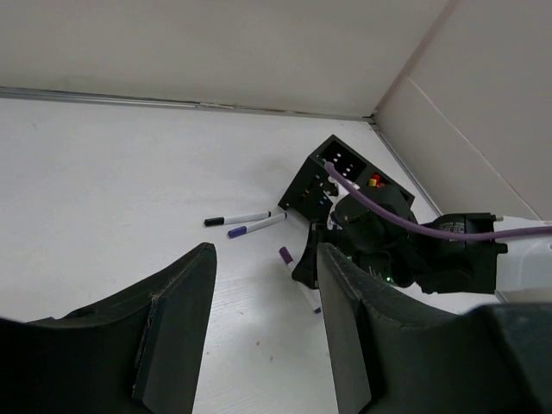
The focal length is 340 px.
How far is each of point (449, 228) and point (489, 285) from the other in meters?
0.066

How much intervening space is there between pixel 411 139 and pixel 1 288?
0.935m

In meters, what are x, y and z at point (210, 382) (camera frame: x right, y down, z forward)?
(-0.083, 0.206, 0.405)

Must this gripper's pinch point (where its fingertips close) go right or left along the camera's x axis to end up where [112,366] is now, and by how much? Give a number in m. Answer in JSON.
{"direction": "left", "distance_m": 0.024}

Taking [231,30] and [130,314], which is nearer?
[130,314]

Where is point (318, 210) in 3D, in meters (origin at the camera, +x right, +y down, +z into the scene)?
(0.070, -0.002, 0.592)

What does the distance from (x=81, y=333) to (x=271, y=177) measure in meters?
0.633

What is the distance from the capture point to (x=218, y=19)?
2.013 ft

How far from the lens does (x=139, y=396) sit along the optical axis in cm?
7.2

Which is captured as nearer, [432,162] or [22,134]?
[22,134]

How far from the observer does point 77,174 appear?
508 millimetres

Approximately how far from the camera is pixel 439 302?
0.649 metres

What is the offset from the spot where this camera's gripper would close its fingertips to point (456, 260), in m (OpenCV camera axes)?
(0.182, 0.032, 0.181)

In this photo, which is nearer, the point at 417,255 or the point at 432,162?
the point at 417,255

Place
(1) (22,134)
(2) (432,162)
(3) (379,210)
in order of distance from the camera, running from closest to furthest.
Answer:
(3) (379,210)
(1) (22,134)
(2) (432,162)

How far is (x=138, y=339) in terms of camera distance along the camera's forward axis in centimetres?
7.1

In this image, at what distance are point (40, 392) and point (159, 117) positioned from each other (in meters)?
0.677

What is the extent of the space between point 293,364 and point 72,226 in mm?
357

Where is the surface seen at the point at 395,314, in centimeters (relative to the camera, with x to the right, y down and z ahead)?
(2.4, 2.1, 7.0)

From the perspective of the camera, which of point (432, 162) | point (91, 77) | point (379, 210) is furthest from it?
point (432, 162)

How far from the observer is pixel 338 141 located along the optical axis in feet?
1.993

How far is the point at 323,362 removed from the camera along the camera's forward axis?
18.87 inches

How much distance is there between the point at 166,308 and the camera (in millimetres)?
87

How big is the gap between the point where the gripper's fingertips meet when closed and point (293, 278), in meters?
0.386

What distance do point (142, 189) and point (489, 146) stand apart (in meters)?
0.747

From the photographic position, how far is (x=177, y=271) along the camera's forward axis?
4.24 inches

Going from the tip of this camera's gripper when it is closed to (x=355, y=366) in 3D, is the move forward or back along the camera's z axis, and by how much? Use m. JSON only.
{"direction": "back", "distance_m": 0.074}
